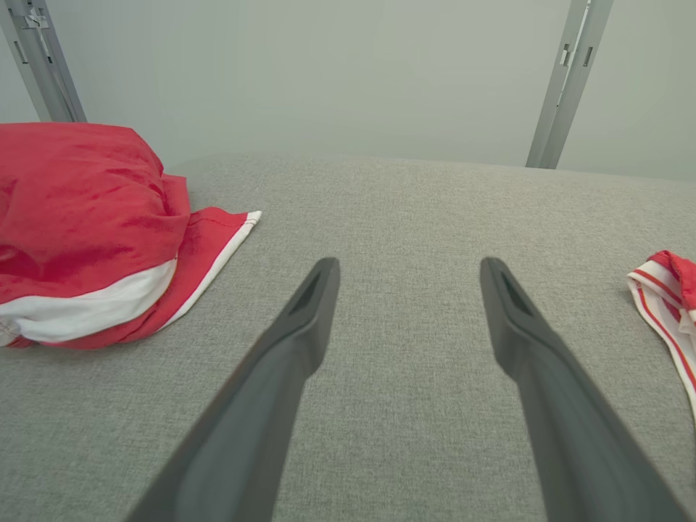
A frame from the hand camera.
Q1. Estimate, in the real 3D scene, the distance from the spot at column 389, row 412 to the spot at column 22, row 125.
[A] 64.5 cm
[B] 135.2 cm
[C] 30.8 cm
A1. [C] 30.8 cm

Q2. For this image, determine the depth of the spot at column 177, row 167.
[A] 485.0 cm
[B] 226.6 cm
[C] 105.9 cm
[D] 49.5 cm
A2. [D] 49.5 cm

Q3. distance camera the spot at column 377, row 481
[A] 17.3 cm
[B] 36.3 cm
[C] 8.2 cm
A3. [A] 17.3 cm

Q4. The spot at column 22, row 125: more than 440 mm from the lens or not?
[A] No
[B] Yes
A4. [A] No

